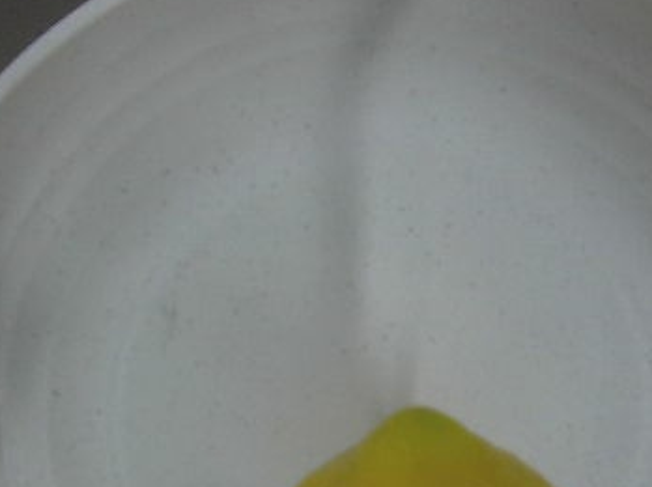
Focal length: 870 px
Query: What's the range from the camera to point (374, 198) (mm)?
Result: Roughly 176 millimeters.
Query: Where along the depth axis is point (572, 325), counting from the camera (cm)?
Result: About 18.1 centimeters.
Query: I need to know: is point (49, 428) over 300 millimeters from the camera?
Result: No.
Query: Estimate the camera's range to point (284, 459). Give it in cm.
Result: Its depth is about 18.3 centimeters.
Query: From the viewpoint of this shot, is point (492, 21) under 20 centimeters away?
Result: Yes.
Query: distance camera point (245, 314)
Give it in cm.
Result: Depth: 17.8 centimeters.
